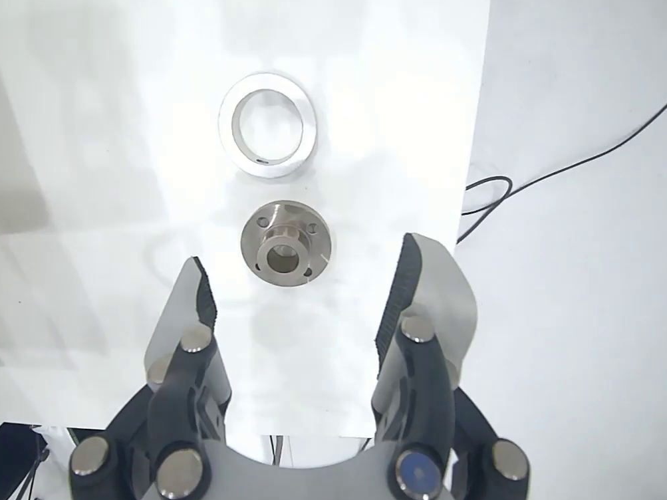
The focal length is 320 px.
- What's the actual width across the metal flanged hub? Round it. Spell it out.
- six centimetres
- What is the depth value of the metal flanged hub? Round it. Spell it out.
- nineteen centimetres
